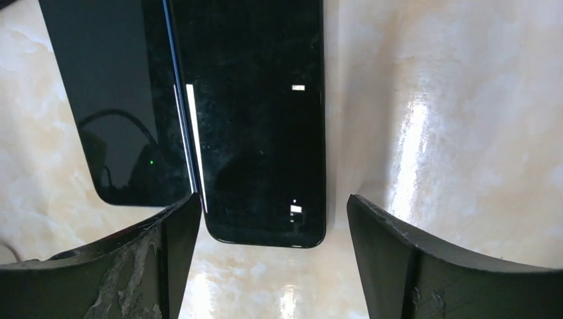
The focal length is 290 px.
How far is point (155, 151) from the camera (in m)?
0.163
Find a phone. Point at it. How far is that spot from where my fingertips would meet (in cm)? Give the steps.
Where the fingertips would meet: pixel (274, 201), depth ≈ 14.9 cm
Phone: pixel (249, 42), depth ≈ 13.7 cm
Forward = object depth − fingertip depth = 13.7 − 14.9 = -1.2 cm
Right of the fingertips ≈ -1.2 cm
Down from the fingertips ≈ -7.7 cm
Total distance = √(forward² + right² + down²) = √((-1.2)² + (-1.2)² + (-7.7)²) = 7.9 cm
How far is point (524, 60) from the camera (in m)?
0.124
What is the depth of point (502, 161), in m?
0.138
